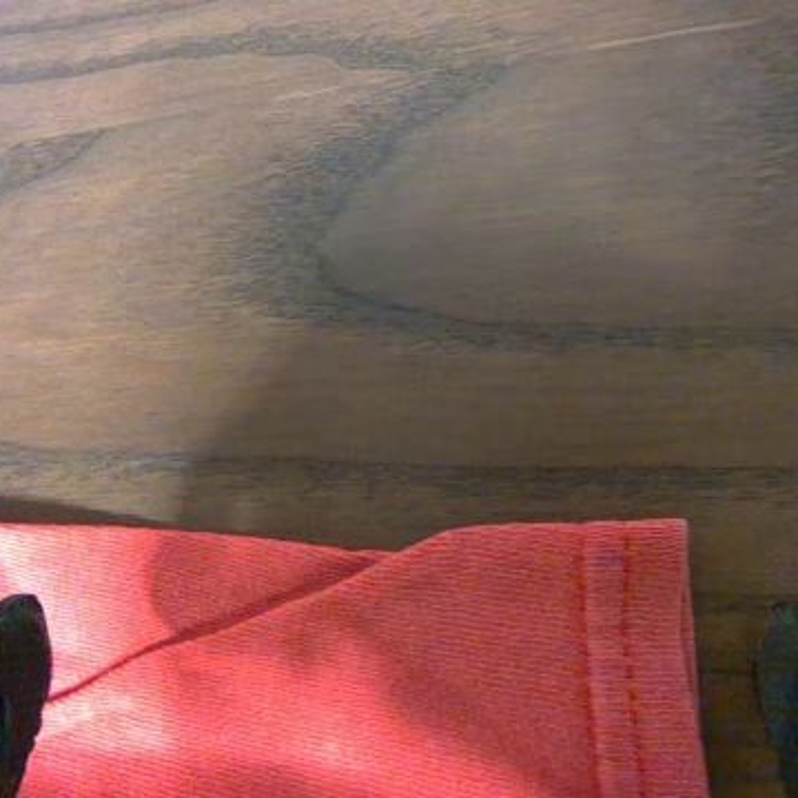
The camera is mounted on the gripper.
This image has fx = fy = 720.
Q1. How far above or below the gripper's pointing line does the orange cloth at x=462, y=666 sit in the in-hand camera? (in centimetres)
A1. 0.8 centimetres down

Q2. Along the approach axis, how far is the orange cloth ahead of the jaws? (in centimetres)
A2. 0.7 centimetres

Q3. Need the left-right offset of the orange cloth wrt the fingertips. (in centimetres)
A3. 0.9 centimetres right

